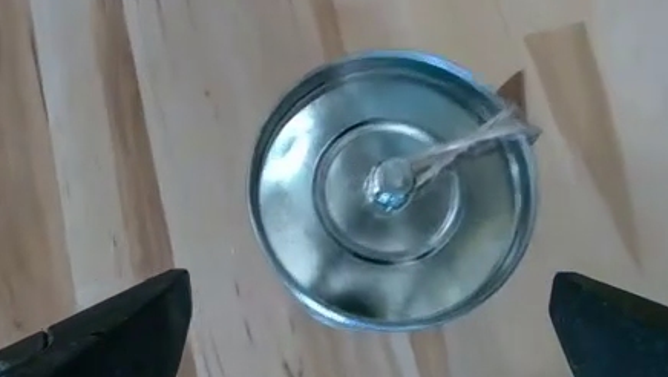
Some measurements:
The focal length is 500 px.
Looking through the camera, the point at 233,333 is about 21 centimetres away.
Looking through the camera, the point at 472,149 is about 14 centimetres away.
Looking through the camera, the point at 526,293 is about 21 centimetres away.
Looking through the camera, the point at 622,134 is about 23 centimetres away.
